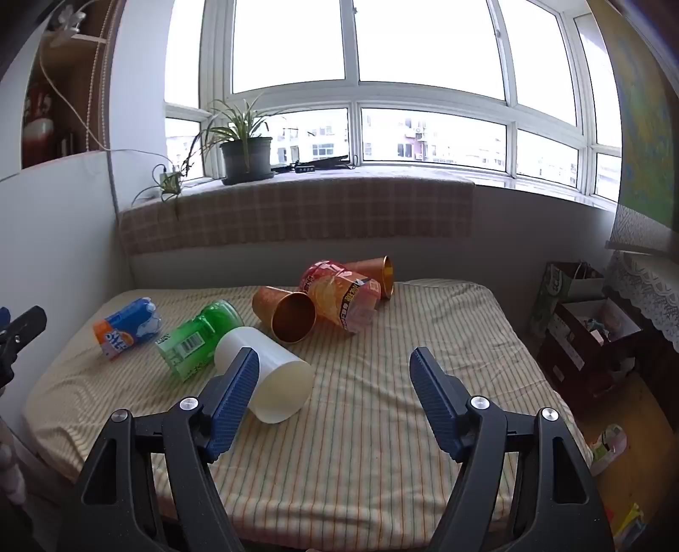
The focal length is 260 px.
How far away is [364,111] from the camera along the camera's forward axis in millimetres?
1062

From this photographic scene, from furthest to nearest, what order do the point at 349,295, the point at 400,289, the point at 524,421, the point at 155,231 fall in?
the point at 155,231, the point at 400,289, the point at 349,295, the point at 524,421

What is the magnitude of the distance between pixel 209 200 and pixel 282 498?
56.8cm

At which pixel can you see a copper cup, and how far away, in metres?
(286, 314), 0.371 metres

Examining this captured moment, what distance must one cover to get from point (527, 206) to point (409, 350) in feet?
1.647

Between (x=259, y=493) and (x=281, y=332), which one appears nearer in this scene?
(x=259, y=493)

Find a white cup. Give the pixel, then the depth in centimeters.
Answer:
(271, 375), 20.9 centimeters

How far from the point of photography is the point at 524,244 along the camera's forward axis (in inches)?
21.31

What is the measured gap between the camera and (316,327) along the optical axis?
14.84 inches

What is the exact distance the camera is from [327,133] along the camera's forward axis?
3.716ft

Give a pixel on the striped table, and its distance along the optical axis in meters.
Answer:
(382, 424), 0.227 meters

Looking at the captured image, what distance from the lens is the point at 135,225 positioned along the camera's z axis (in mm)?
545

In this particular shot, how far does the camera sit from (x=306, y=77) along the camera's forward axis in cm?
97.6

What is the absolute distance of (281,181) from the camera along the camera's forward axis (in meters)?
0.512

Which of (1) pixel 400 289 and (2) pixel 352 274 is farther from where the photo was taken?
(1) pixel 400 289

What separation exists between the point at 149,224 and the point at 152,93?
0.508 m

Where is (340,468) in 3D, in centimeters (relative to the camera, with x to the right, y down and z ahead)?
(0.6, 16.2, 18.6)

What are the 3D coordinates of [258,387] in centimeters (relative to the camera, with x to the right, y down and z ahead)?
(-6.3, 8.7, 19.9)

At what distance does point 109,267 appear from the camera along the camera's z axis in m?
0.518

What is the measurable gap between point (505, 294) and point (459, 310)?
36.0cm
